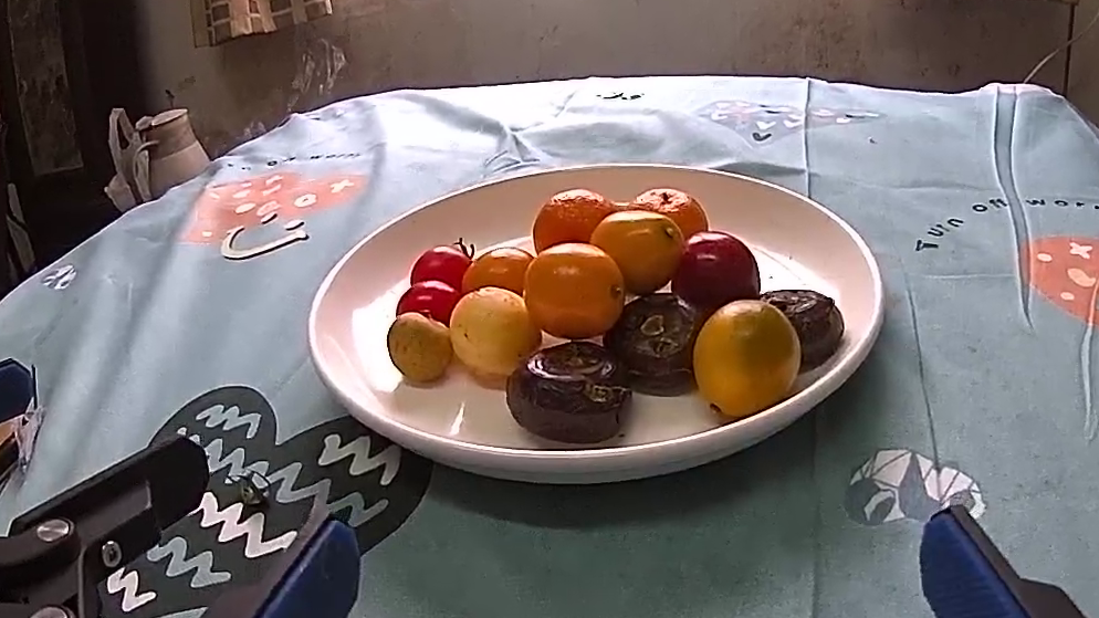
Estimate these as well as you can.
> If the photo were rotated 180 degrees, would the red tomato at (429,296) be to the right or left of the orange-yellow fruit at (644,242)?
Right
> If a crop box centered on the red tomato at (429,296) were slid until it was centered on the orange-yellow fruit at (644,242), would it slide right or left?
Right
